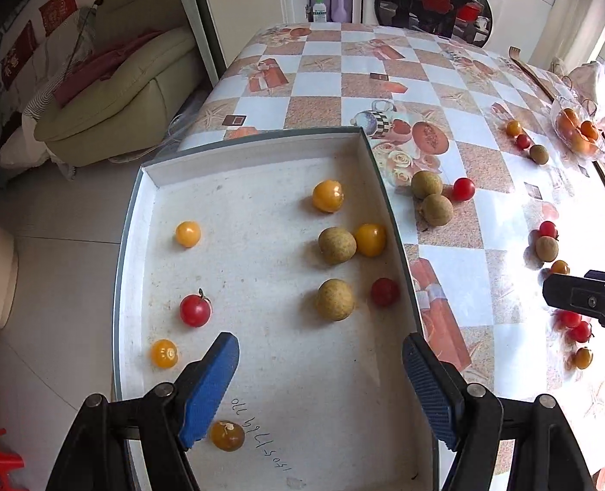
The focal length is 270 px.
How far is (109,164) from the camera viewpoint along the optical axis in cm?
115.6

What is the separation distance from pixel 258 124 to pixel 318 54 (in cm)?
19.8

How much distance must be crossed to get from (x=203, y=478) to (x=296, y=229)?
0.692 feet

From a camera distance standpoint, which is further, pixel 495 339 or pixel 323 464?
pixel 495 339

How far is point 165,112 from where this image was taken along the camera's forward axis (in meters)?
0.84

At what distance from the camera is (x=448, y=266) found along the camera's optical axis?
0.19 meters

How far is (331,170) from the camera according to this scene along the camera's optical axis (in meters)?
0.23

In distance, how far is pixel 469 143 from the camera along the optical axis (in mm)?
243

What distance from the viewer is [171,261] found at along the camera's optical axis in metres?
0.21

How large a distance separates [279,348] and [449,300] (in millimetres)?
131

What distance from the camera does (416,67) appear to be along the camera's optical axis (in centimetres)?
31.9

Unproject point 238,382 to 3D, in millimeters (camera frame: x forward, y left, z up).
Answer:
(162, 45, -93)

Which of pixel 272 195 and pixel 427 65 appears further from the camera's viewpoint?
pixel 427 65

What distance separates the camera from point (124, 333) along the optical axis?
0.16 meters

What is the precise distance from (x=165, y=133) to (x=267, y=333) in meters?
1.08

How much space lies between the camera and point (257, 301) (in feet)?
0.61

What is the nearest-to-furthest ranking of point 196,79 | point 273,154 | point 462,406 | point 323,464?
point 462,406, point 323,464, point 273,154, point 196,79

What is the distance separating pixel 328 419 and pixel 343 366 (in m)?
0.04

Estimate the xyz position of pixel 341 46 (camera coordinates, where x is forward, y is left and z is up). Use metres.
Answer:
(0.360, -0.058, 0.344)

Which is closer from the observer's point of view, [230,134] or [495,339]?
[495,339]

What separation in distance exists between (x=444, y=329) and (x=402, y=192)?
122 mm

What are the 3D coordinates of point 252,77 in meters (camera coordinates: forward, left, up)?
(0.320, 0.073, 0.240)

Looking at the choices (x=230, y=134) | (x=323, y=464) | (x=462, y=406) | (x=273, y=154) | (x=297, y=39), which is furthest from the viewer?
(x=297, y=39)
